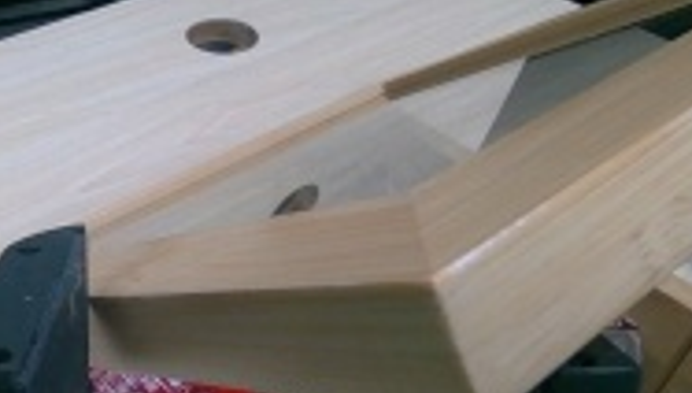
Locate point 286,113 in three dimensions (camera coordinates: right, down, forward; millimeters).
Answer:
(-37, -50, 494)

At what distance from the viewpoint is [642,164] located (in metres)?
0.088

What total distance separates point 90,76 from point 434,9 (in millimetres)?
265

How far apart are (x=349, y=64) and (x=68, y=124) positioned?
0.629 ft

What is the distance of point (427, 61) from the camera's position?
0.565 metres

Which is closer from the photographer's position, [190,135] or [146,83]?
[190,135]

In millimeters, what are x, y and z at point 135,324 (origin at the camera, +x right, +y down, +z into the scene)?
(-27, 17, 101)

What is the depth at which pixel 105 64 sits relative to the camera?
20.11 inches

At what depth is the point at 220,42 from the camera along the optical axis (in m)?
0.553

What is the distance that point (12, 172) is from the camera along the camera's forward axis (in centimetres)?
41.4

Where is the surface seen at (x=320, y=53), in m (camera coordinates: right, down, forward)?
(-0.020, -0.095, 0.555)

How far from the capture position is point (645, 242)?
0.087 metres

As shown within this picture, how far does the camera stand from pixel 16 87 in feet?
1.574

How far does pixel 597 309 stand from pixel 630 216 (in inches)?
0.42

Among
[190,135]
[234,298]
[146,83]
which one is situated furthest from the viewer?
[146,83]

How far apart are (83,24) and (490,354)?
21.06 inches

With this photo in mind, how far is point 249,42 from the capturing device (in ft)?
1.828

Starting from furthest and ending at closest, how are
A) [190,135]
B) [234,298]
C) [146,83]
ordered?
[146,83] > [190,135] > [234,298]

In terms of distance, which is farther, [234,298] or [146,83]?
[146,83]

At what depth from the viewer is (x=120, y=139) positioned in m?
0.451

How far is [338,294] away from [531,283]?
0.017 metres

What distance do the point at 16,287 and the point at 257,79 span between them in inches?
17.43
